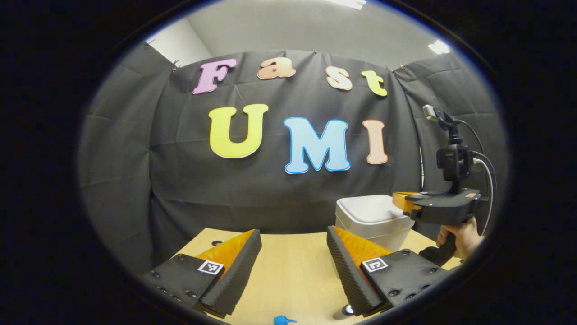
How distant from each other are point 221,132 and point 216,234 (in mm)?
675

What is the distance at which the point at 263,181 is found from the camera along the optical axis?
0.750m

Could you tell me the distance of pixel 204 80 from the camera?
0.720m

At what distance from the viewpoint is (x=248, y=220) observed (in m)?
0.759

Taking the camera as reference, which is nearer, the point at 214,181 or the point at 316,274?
the point at 316,274

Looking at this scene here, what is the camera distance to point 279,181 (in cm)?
75.2

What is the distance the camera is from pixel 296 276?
39.4 cm

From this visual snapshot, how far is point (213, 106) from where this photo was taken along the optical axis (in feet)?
2.398

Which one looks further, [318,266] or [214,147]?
[214,147]

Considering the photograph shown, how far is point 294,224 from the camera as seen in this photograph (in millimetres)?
765

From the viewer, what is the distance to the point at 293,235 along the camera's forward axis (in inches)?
28.80

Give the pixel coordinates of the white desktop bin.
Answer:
(367, 216)

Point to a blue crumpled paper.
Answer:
[281, 320]

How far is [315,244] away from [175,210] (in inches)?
37.91

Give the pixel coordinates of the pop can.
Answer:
(345,310)

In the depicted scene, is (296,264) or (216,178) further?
(216,178)

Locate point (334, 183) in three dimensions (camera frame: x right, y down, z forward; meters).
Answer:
(0.253, 0.092, 0.761)

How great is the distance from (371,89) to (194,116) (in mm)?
1225

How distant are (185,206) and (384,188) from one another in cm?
131.5

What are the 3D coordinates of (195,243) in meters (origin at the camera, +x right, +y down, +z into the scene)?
(-0.496, 0.453, 0.555)
